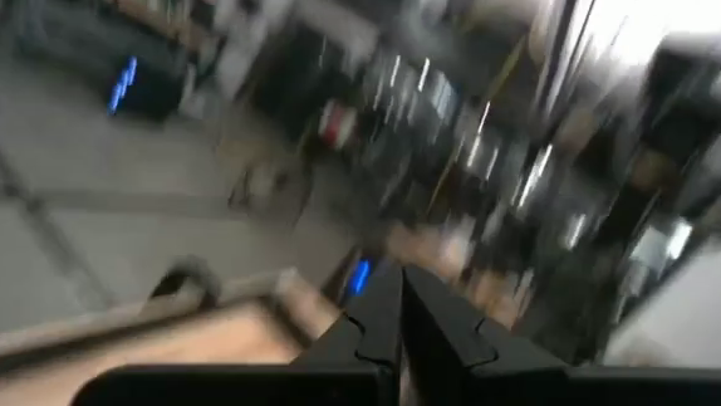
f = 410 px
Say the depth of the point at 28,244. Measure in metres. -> approximately 1.70 m
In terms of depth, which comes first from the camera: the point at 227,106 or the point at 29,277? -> the point at 29,277
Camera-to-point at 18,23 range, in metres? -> approximately 2.78 m
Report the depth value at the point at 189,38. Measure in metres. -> approximately 3.55 m
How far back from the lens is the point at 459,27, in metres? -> approximately 3.88 m
